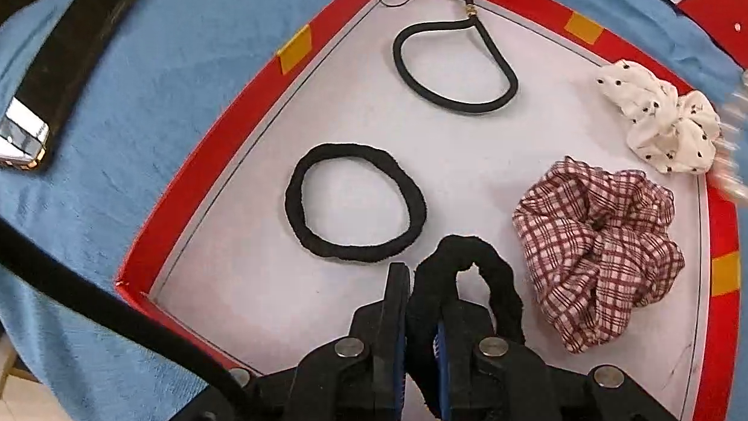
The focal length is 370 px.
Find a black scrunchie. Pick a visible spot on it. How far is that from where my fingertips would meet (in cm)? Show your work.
Where the fingertips would meet: at (422, 275), depth ≈ 13.1 cm
Black scrunchie: at (380, 159), depth ≈ 15.5 cm
Forward = object depth − fingertip depth = 15.5 − 13.1 = 2.4 cm
Right of the fingertips ≈ -1.8 cm
Down from the fingertips ≈ -4.3 cm
Total distance = √(forward² + right² + down²) = √(2.4² + (-1.8)² + (-4.3)²) = 5.2 cm
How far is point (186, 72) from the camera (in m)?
0.163
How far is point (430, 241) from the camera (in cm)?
14.7
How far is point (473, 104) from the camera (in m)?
0.182
